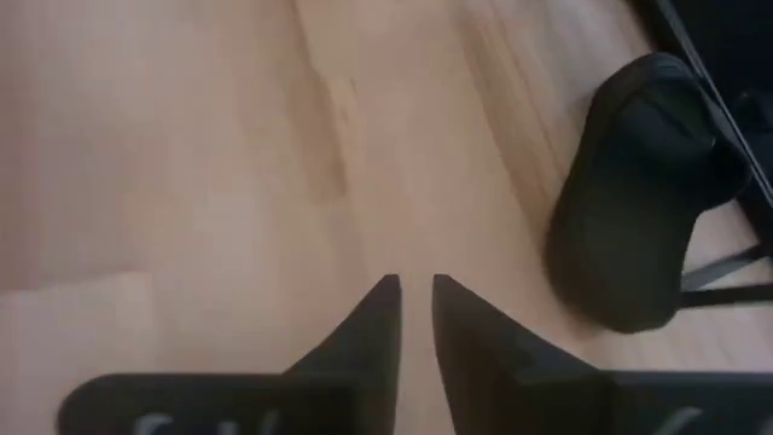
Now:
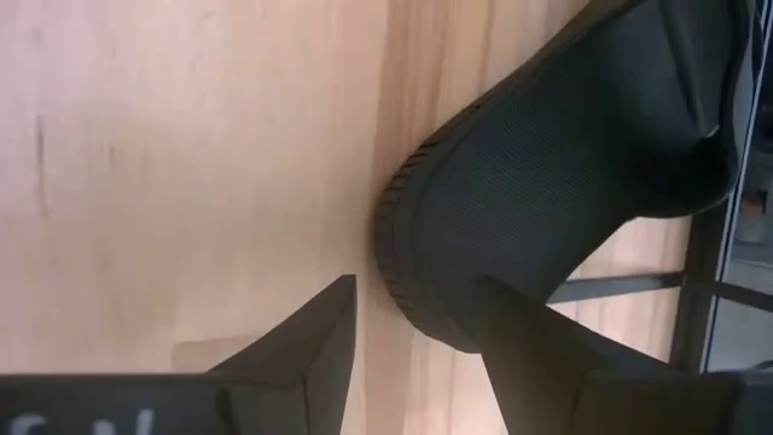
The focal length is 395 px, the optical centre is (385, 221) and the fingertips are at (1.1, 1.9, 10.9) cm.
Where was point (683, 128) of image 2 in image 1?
[692, 148]
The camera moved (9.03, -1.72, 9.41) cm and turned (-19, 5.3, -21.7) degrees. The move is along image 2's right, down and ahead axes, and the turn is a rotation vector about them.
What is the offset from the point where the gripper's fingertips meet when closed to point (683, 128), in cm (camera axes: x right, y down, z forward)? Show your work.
In image 1: (692, 148)
Lens distortion: too large to triangulate
Depth ≈ 22.5 cm
Right of the camera ≈ 17.2 cm
Down from the camera ≈ -5.3 cm
From the fingertips = (right, down, depth) − fingertips = (17.2, -5.3, 22.5) − (1.1, 1.9, 10.9) = (16.1, -7.2, 11.6) cm
Between the fingers? no
